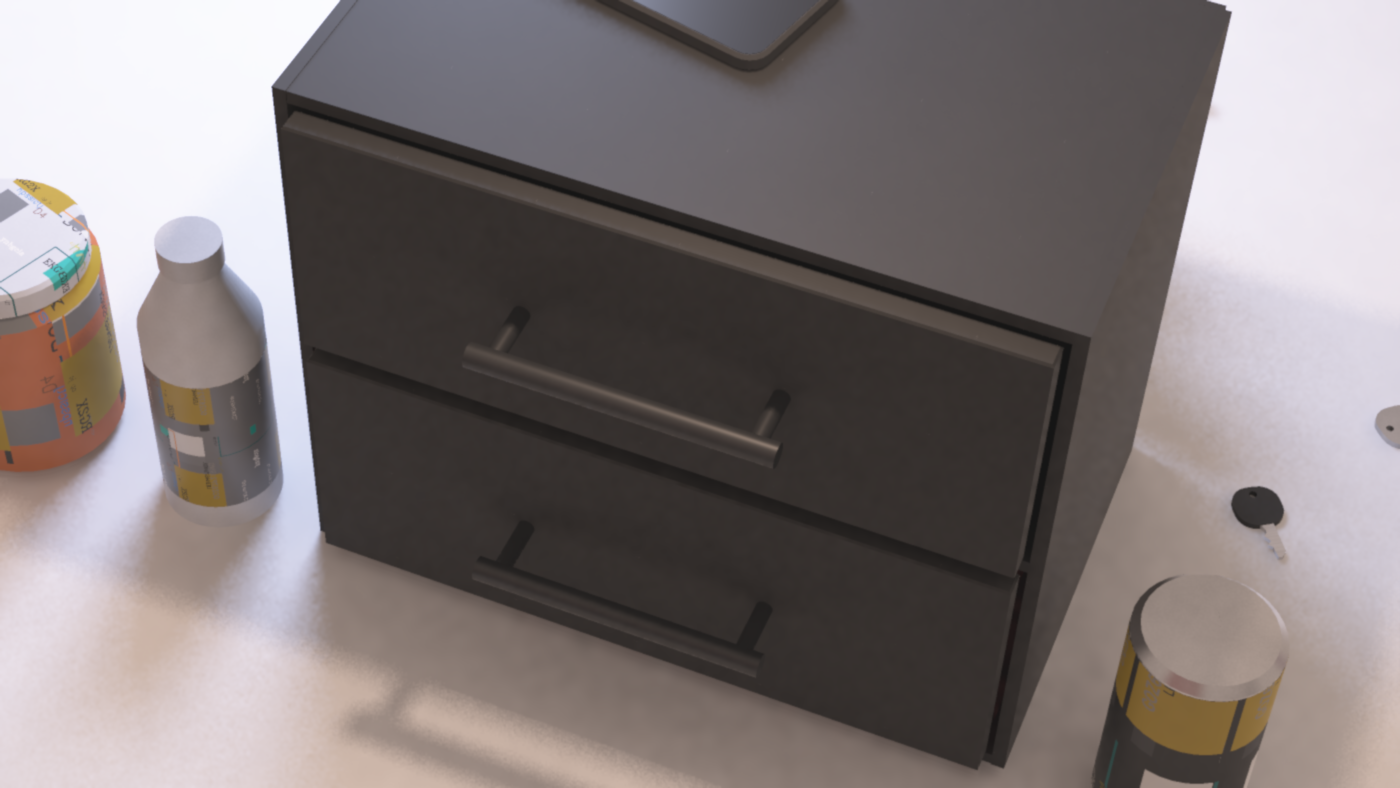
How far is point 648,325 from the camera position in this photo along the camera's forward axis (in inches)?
42.23

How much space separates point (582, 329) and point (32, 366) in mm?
305

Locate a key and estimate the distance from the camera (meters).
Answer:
(1260, 514), 1.307 meters

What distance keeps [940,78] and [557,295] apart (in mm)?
180

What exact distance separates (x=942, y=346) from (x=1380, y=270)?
1.631 feet

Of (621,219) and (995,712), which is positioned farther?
(995,712)

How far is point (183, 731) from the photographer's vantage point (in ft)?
3.947

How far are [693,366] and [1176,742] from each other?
256mm

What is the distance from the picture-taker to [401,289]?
3.665 ft

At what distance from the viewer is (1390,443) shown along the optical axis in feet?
4.409

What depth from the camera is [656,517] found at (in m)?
1.157

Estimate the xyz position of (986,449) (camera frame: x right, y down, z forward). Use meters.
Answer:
(0.112, 0.022, 1.046)

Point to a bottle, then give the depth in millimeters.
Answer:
(208, 380), 1209 millimeters

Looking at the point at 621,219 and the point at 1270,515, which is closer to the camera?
the point at 621,219

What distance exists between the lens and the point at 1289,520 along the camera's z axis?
130.9cm

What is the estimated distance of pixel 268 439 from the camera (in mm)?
1263

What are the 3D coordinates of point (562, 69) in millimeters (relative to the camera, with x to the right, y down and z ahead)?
(-56, -132, 1093)

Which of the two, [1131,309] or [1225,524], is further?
[1225,524]

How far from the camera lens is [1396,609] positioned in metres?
1.274
